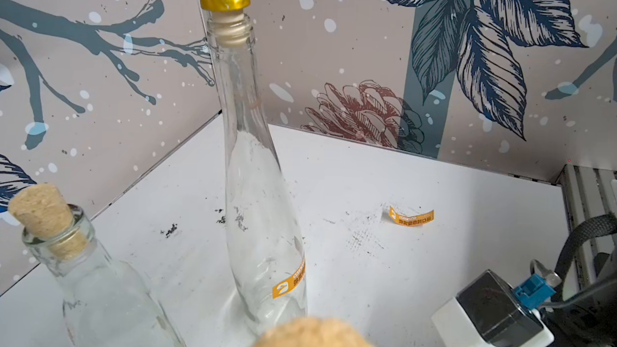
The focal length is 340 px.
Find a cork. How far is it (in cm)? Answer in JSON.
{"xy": [38, 208], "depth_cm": 16.3}
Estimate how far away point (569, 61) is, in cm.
50.9
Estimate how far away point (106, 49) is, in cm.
55.6
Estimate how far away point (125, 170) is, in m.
0.640
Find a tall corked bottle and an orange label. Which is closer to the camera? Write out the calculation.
Tall corked bottle: pixel (127, 342), depth ~ 21.5 cm
Orange label: pixel (290, 284), depth ~ 32.3 cm
Comparison: 21.5 < 32.3
Closer: tall corked bottle
